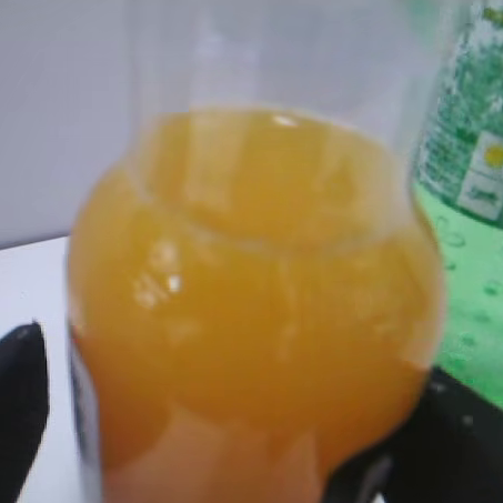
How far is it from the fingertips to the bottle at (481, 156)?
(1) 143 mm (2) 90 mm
(2)
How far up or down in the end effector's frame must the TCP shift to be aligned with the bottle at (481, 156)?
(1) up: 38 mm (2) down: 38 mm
(1)
